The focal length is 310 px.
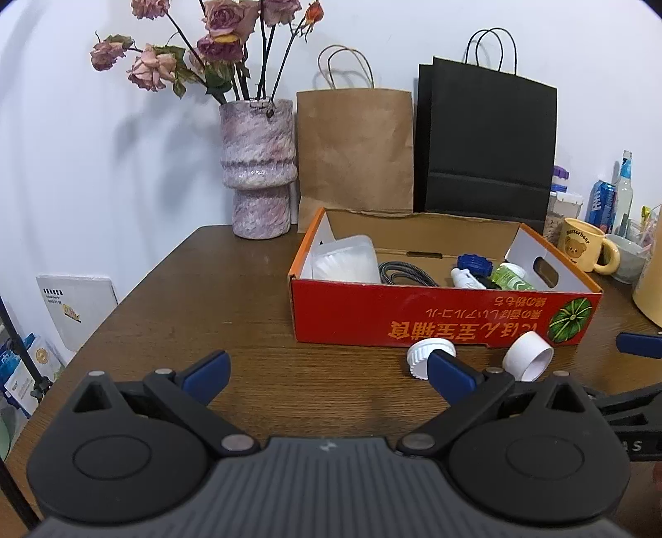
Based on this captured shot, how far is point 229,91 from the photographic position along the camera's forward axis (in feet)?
1.462

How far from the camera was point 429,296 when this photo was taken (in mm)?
248

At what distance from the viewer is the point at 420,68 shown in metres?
0.449

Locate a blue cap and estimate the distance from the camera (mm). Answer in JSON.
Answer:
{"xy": [475, 262], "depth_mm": 403}

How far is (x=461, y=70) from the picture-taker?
1.261 feet

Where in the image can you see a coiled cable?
(407, 272)

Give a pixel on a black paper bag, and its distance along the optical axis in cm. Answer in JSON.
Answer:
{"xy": [489, 144], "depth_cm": 43.2}

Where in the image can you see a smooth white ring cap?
[528,356]

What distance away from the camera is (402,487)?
0.045m

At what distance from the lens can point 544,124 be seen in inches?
15.68

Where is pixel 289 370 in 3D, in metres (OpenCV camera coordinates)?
(-0.034, 0.081, 0.257)

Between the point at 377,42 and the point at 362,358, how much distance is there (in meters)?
0.545

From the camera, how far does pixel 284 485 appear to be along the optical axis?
4.6 cm

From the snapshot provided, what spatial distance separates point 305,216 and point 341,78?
0.904ft

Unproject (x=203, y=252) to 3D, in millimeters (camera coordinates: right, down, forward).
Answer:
(-209, -39, 483)

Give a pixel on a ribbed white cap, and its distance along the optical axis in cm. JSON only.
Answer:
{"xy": [417, 358], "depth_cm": 23.0}

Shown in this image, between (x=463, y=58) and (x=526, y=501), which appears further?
(x=463, y=58)

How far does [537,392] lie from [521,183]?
511 mm

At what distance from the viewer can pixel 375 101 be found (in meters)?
0.461

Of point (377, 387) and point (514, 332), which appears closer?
point (377, 387)

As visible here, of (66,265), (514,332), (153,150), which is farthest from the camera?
(66,265)

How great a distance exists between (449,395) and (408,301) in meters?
0.144

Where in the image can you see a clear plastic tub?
[344,260]
